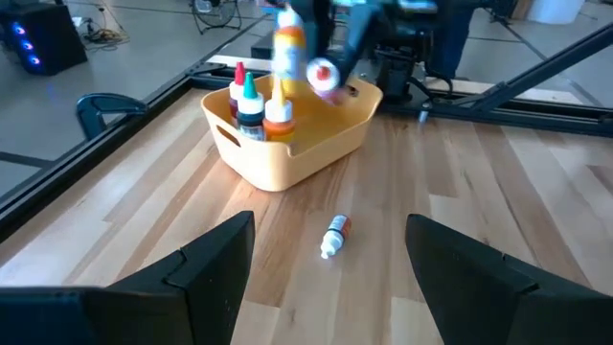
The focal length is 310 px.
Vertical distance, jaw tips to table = 15.9 cm.
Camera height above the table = 24.2 cm.
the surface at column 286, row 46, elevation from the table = 15.0 cm.
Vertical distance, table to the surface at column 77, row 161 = 1.6 cm.
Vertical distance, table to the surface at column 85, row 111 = 2.4 cm.
